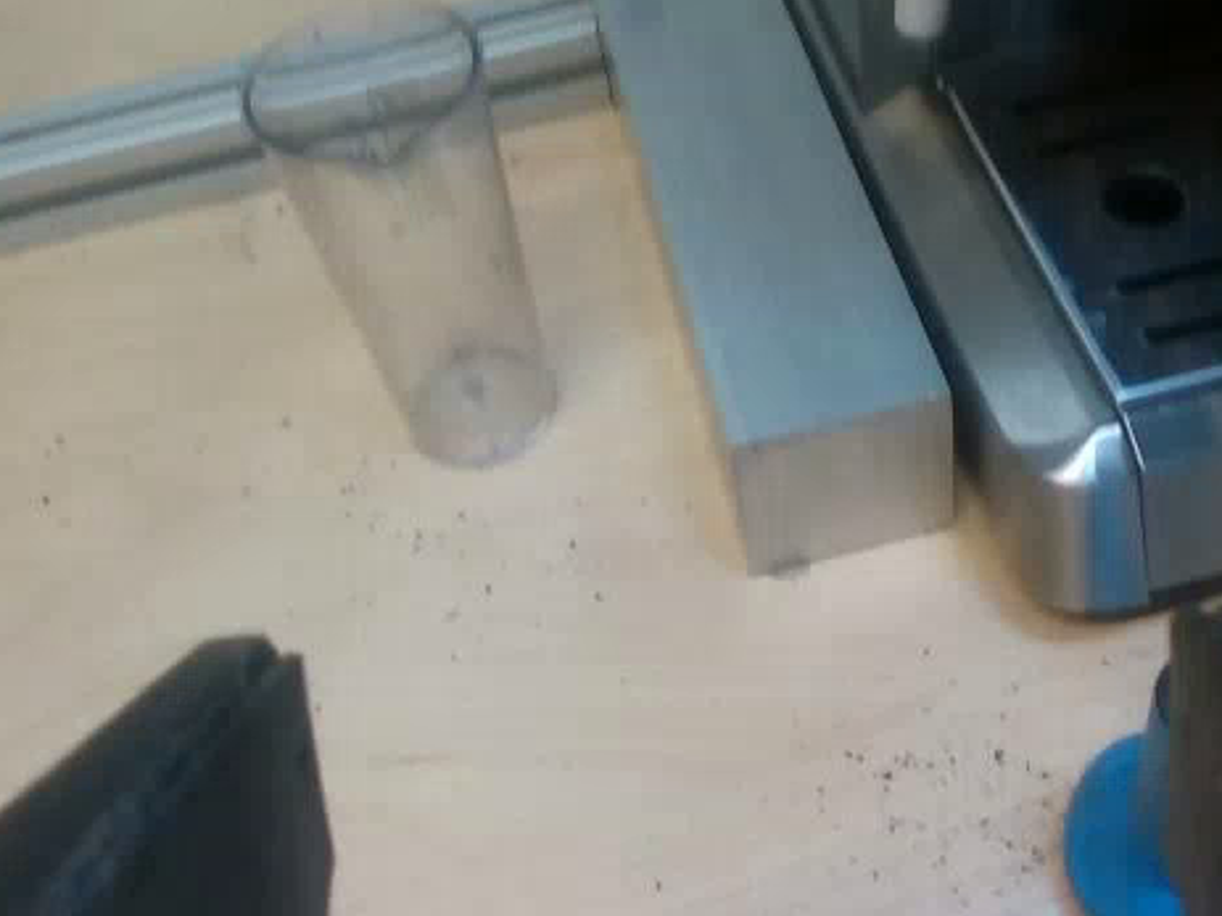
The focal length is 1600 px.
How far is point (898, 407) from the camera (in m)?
0.350
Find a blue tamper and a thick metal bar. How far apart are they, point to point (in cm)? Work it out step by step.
Blue tamper: at (1117, 856), depth ≈ 31.6 cm
Thick metal bar: at (742, 196), depth ≈ 39.9 cm
Gap across the image ≈ 15.5 cm
Depth gap = 39.9 − 31.6 = 8.3 cm
Straight-line distance = √(gap across the image² + depth gap²) = √(15.5² + 8.3²) = 17.6 cm
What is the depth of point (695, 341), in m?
0.375
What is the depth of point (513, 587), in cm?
39.4
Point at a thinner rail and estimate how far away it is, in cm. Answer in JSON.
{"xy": [135, 157], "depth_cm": 48.9}
